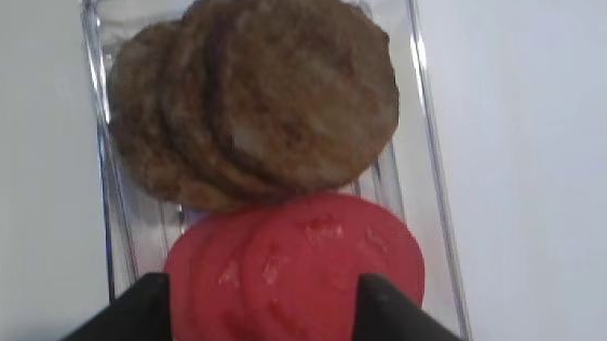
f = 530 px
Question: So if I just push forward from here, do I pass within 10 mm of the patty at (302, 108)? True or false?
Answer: false

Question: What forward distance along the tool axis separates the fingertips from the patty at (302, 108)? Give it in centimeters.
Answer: roughly 10.9 cm

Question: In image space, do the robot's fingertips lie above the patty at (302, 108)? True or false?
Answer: false

